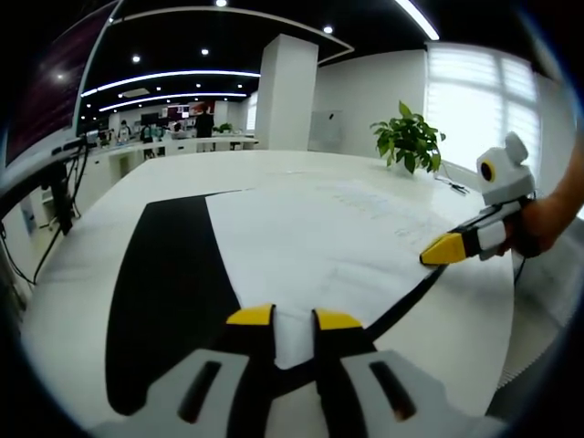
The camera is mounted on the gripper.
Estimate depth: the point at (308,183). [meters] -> 0.392
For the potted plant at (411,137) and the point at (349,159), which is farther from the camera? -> point at (349,159)
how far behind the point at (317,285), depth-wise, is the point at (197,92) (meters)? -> 4.751
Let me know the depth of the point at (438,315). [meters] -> 0.113
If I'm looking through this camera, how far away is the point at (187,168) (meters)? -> 0.519
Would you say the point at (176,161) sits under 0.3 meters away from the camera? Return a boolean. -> false
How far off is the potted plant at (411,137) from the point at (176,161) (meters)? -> 1.056
